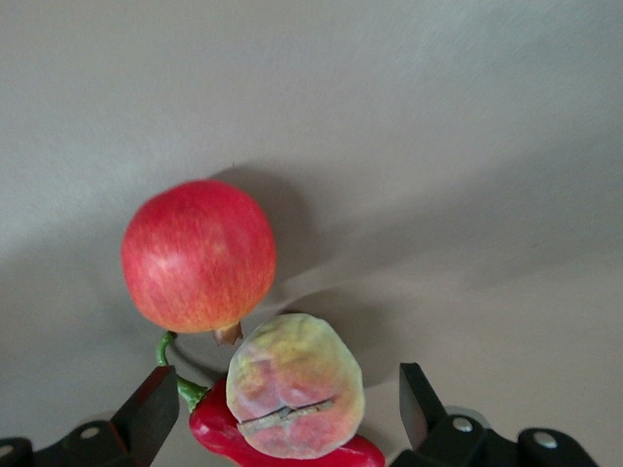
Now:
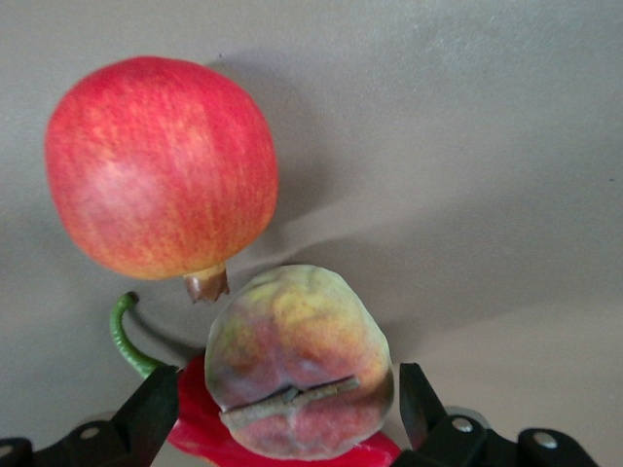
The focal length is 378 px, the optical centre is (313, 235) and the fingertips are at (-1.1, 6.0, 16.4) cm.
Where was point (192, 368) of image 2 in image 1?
[217, 390]
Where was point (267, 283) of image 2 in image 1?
[269, 332]
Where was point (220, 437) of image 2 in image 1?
[239, 441]
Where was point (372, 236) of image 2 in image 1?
[352, 288]
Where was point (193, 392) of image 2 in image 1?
[218, 408]
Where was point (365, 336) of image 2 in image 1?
[337, 371]
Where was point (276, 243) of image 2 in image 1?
[279, 295]
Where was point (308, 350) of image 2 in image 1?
[295, 382]
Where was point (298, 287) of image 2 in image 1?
[290, 336]
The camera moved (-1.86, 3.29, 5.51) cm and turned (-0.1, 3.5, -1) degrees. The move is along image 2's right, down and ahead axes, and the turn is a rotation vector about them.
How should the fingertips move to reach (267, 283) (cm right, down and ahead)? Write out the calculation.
In image 1: (269, 332)
Lens distortion: small
With the camera's turn undone = (269, 332) rotated by (0.1, -3.5, 1) degrees = (244, 331)
Parallax in y = 331 - 283 = 48 px
Pixels from centre = 331 - 235 = 96 px
Depth = (focal length × move down - pixels from centre × move ahead) / parallax = (378 × 3.29 - 96 × 5.51) / 48 = (1243.62 - 528.96) / 48 = 714.66 / 48 = 14.9 cm
Right of the camera = (x - centre x) × depth / focal length = (267 - 313) × 14.9 / 378 = -1.8 cm
Down from the camera = (y - centre y) × depth / focal length = (283 - 235) × 14.9 / 378 = 1.9 cm
From the fingertips = (right, down, depth) - fingertips = (-1.8, 1.9, 14.9) - (-1.1, 6.0, 16.4) = (-0.7, -4.1, -1.5) cm
If I closed now, would that point be between the fingertips? no
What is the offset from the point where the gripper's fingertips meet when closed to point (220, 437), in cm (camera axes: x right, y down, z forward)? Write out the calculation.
In image 1: (239, 441)
Lens distortion: small
With the camera's turn undone = (239, 441) rotated by (0.1, -3.5, 1) degrees = (211, 442)
Parallax in x = 211 - 220 = -9 px, too small to triangulate
Depth ≈ 17.8 cm
Right of the camera = (x - centre x) × depth / focal length = (220 - 313) × 17.8 / 378 = -4.4 cm
Down from the camera = (y - centre y) × depth / focal length = (437 - 235) × 17.8 / 378 = 9.5 cm
From the fingertips = (right, down, depth) - fingertips = (-4.4, 9.5, 17.8) - (-1.1, 6.0, 16.4) = (-3.3, 3.5, 1.4) cm
If I closed now, would that point be between the fingertips? no
